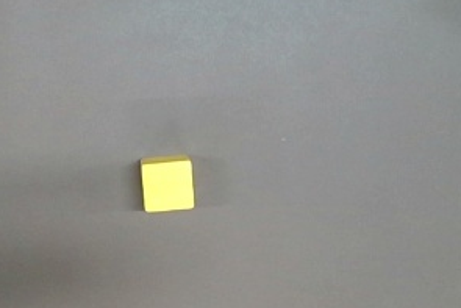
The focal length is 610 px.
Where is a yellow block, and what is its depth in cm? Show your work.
Position in the image: (167, 177)
Edges: (165, 156), (170, 209)
Size in the image = √((170 − 165)² + (209 − 156)²) = 53 px
Physical size ≈ 5.3 cm
Depth = focal length × physical size / size in the image = 610 × 5.3 / 53 = 61.0 cm
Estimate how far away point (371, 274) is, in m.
0.672
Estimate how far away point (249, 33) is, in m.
0.621
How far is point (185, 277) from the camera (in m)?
0.670
